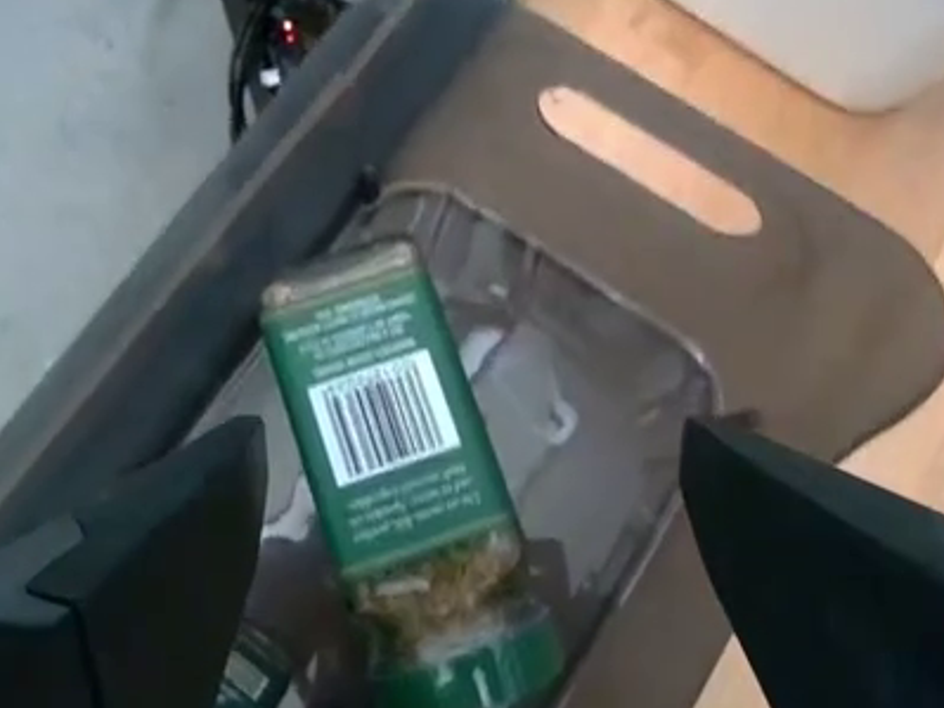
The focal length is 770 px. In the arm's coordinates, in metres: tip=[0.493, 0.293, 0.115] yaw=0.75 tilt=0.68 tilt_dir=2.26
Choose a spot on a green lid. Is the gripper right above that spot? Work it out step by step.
Green lid: at (505, 666)
Going straight down, the gripper lands at: (435, 503)
Offset right in the picture ≈ 0.015 m
Offset up in the picture ≈ -0.033 m
Picture right, in the arm's axes = (cos(yaw), sin(yaw)) = (cos(0.75), sin(0.75)) = (0.732, 0.682)
Picture up, in the arm's axes = (-sin(yaw), cos(yaw)) = (-0.682, 0.732)
Move = offset right × picture right + offset up × picture up = 0.015 × (0.732, 0.682) + (-0.033) × (-0.682, 0.732) = (0.033, -0.014) m
New position = tip + move = (0.493, 0.293) + (0.033, -0.014) = (0.526, 0.279) m
Distance to move = √(0.033² + (-0.014)²) = 0.036 m
Lined up (within 0.02 m)? 0.036 ≥ 0.02, so no
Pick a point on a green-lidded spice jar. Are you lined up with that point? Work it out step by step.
Green-lidded spice jar: at (401, 460)
Going straight down, the gripper lands at: (435, 503)
Offset right in the picture ≈ -0.007 m
Offset up in the picture ≈ 0.009 m
Picture right, in the arm's axes = (cos(yaw), sin(yaw)) = (cos(0.75), sin(0.75)) = (0.732, 0.682)
Picture up, in the arm's axes = (-sin(yaw), cos(yaw)) = (-0.682, 0.732)
Move = offset right × picture right + offset up × picture up = -0.007 × (0.732, 0.682) + 0.009 × (-0.682, 0.732) = (-0.011, 0.002) m
New position = tip + move = (0.493, 0.293) + (-0.011, 0.002) = (0.482, 0.295) m
Distance to move = √((-0.011)² + 0.002²) = 0.011 m
Lined up (within 0.02 m)? 0.011 < 0.02, so yes
